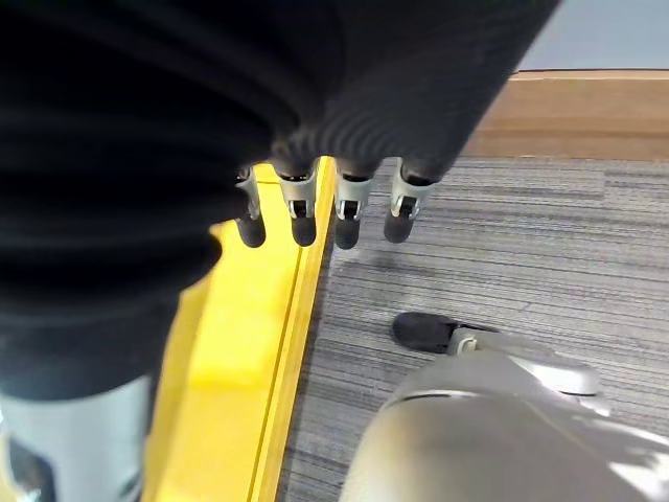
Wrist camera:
1. How far is pixel (648, 375) from me, looking through this camera?
a. 48.6 centimetres
b. 92.4 centimetres
c. 175.6 centimetres
a. 48.6 centimetres
2. camera to pixel (608, 64) distance pls
a. 22.0 centimetres
b. 38.9 centimetres
b. 38.9 centimetres
3. How far away from the viewer does pixel (251, 59) sit?
a. 11.3 centimetres
b. 5.2 centimetres
b. 5.2 centimetres
4. What's the z-distance of pixel (189, 485) from the camera?
a. 57.4 centimetres
b. 129.0 centimetres
c. 38.3 centimetres
d. 86.0 centimetres
c. 38.3 centimetres
